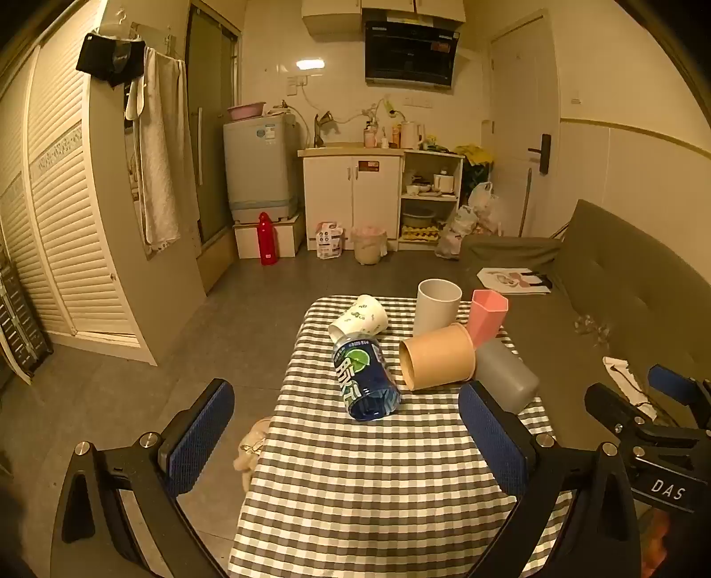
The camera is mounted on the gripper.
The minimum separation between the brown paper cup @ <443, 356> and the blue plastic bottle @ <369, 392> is 3.1 centimetres.
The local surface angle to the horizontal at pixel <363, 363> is 4°.
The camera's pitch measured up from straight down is 61°.
